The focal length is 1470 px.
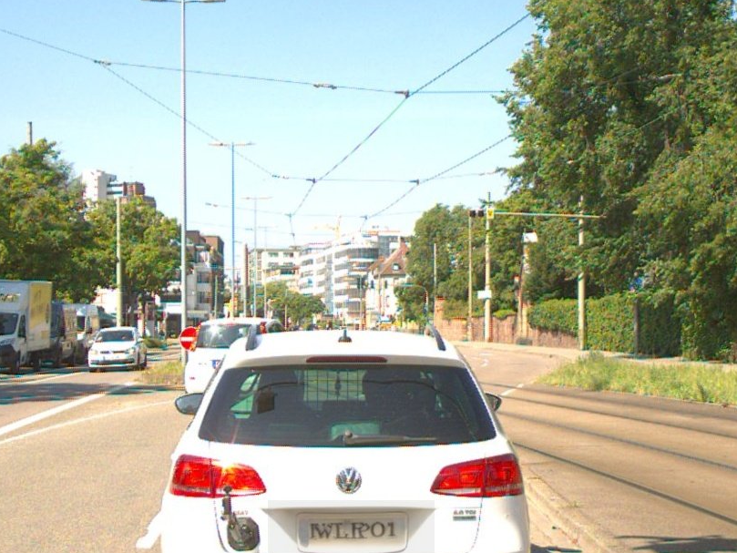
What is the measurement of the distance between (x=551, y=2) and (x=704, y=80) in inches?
265

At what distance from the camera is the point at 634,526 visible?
1045 centimetres

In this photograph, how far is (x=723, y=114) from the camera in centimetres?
4665

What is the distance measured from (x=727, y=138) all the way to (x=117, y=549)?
129 ft

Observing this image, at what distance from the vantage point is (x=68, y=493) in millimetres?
13378

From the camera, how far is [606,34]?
4795cm

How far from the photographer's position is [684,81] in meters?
48.5

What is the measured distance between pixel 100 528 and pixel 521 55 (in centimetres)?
4264

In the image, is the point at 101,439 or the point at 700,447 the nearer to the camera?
the point at 700,447

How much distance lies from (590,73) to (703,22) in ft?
23.9

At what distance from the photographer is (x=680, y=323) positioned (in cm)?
5150

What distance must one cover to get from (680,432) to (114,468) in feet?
26.8

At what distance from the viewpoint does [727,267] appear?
151 ft

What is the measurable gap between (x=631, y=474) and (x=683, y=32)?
3725 cm

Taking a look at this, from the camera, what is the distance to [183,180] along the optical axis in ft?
136

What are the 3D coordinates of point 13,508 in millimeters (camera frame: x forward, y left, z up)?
(12239, 2984, -1859)

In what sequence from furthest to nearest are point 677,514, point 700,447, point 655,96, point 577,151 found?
point 577,151 > point 655,96 > point 700,447 > point 677,514

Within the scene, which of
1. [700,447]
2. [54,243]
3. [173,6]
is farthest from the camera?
[54,243]

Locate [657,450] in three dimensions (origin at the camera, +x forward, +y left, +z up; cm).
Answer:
(1708, -334, -192)

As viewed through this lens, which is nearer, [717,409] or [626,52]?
[717,409]

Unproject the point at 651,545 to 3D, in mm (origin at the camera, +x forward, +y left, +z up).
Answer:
(9531, -1834, -1656)

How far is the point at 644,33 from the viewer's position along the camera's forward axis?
156 feet

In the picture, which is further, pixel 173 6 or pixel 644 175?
pixel 644 175
